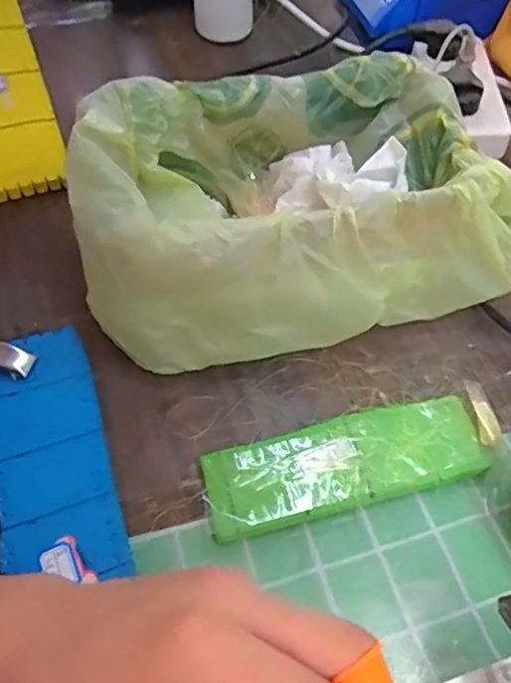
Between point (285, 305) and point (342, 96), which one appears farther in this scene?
point (342, 96)

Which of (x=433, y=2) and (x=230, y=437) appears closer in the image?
(x=230, y=437)

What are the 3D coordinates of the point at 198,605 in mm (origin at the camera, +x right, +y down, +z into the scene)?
(-18, 85, 188)

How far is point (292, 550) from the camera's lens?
34.6 cm

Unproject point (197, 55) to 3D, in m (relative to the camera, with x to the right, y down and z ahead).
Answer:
(-0.063, -0.311, 0.677)

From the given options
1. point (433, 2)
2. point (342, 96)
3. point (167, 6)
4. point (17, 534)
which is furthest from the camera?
point (167, 6)

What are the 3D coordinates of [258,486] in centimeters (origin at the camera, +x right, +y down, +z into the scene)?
(0.2, 8.9, 36.1)

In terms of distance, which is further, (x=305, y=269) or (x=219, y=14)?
(x=219, y=14)

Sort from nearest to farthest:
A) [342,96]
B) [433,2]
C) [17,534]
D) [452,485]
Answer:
[17,534] < [452,485] < [342,96] < [433,2]

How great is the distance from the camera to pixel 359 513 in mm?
359

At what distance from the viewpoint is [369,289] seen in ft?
1.29

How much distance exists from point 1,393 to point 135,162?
6.80 inches

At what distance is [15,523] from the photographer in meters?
0.33

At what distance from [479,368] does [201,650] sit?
1.044 ft

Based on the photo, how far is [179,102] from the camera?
0.41 metres

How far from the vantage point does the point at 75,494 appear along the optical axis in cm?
34.3

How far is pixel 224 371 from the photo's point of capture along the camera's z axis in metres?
0.42

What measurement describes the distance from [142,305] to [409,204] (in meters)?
0.18

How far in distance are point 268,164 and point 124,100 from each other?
0.12 meters

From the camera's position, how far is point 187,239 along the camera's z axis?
34.7cm

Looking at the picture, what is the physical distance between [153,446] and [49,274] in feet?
0.56

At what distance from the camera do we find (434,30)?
0.58 meters

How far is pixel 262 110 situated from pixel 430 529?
302 mm
